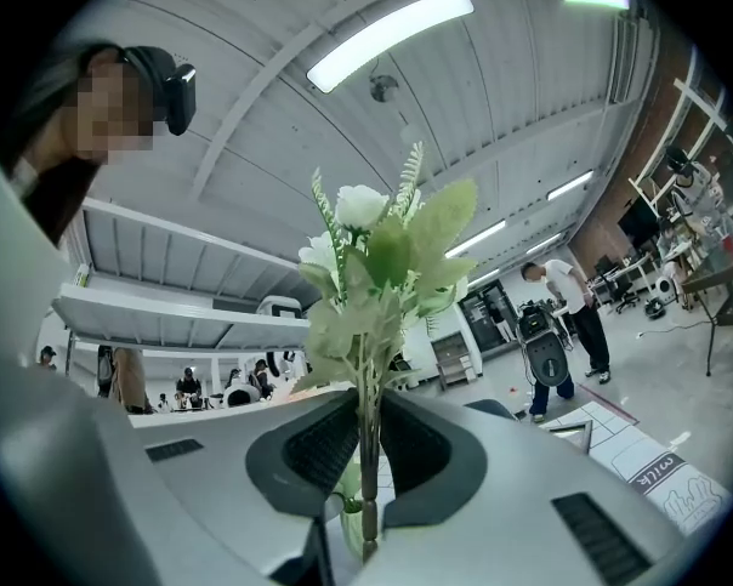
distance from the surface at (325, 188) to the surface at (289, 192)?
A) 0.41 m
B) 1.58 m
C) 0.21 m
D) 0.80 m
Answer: A) 0.41 m
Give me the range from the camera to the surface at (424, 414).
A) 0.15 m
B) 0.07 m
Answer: B) 0.07 m
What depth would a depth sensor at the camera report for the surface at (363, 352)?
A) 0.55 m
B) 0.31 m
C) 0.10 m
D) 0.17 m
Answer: C) 0.10 m
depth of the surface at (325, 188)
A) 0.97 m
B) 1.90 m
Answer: B) 1.90 m
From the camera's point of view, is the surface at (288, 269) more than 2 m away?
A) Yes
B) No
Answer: B) No
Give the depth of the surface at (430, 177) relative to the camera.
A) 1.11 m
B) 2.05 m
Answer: B) 2.05 m
